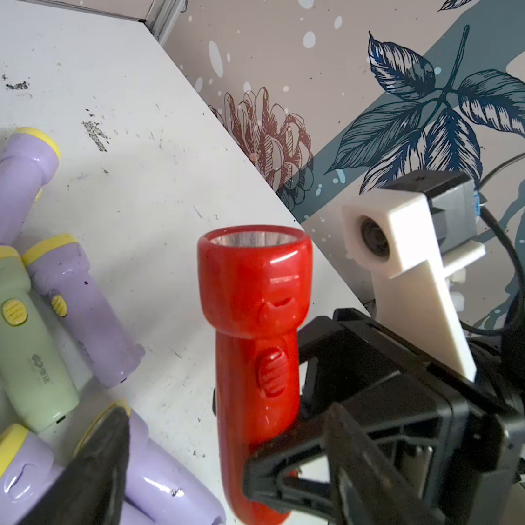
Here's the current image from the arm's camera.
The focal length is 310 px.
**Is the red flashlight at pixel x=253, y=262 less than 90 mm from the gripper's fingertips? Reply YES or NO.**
YES.

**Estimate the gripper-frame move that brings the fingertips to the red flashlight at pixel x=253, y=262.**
9 mm to the right; 36 mm up; 26 mm forward.

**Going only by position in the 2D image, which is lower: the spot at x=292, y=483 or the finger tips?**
The spot at x=292, y=483.

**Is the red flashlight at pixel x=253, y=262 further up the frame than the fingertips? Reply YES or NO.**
YES.

